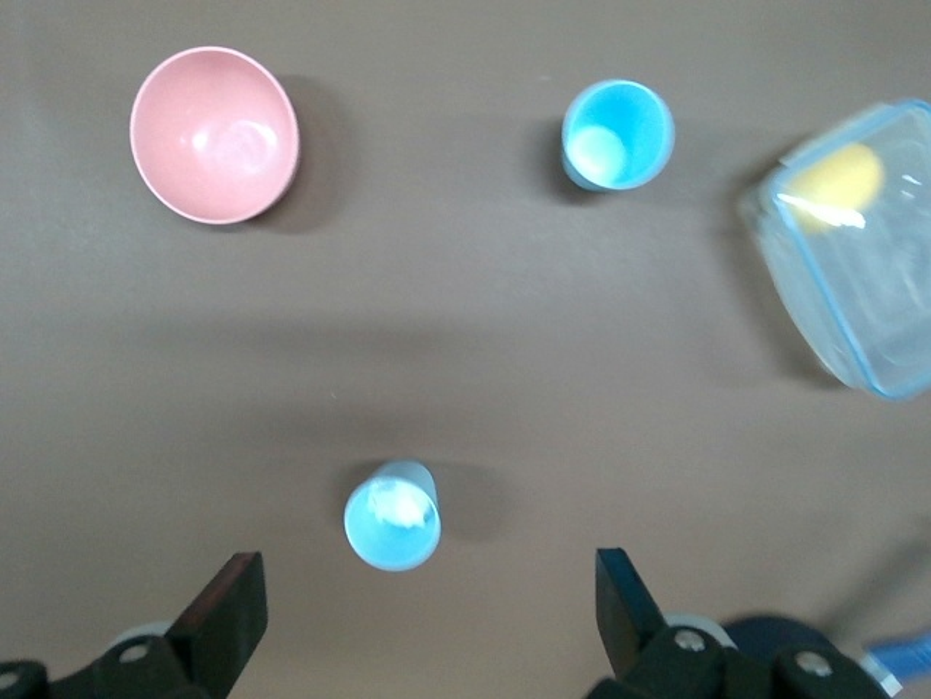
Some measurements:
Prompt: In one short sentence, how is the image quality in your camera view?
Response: The view is evenly lit but slightly soft, with some bright glare on the shiny objects.

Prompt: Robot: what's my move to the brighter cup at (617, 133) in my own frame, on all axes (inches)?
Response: Right 5.5 in, up 8.1 in and forward 13.2 in.

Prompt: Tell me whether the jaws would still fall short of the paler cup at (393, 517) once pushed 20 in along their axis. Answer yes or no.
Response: No.

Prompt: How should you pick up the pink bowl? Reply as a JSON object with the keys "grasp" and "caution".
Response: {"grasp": "pinch the rim with one finger inside and one outside", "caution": "close gently and keep it level so it doesn't tip or slip"}

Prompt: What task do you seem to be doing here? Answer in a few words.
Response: Probably picking up or sorting tableware.

